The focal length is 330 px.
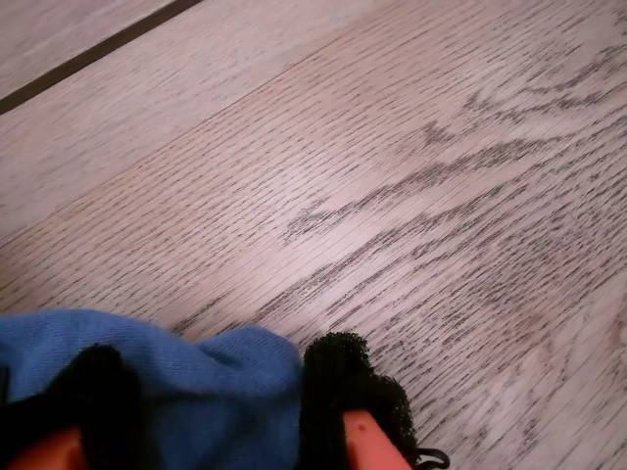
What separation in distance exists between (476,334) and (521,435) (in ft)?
0.079

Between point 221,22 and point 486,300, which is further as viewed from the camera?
point 221,22

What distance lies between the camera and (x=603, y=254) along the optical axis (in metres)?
0.091

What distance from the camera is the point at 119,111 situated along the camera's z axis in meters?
0.141

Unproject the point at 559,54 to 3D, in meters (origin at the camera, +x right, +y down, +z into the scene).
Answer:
(0.100, -0.066, 0.119)

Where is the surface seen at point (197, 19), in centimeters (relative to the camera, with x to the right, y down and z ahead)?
(-4.2, -10.2, 15.7)

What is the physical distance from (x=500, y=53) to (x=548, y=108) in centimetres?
2.9

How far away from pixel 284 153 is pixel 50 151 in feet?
0.324

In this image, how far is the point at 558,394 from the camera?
8.0 cm

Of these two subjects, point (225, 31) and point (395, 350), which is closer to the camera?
point (395, 350)

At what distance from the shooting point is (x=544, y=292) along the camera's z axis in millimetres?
90

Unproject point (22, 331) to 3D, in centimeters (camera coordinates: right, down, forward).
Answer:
(-8.7, 3.2, 10.9)

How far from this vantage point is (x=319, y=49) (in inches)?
5.43

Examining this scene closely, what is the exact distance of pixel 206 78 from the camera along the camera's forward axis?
14.1 cm

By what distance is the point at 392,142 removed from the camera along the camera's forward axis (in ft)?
0.378

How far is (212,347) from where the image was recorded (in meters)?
0.100

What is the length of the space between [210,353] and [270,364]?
0.019 meters

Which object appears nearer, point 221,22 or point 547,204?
point 547,204

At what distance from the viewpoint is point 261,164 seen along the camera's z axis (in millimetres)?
120

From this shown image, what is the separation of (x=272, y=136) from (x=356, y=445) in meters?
0.099

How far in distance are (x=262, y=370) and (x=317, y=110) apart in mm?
93
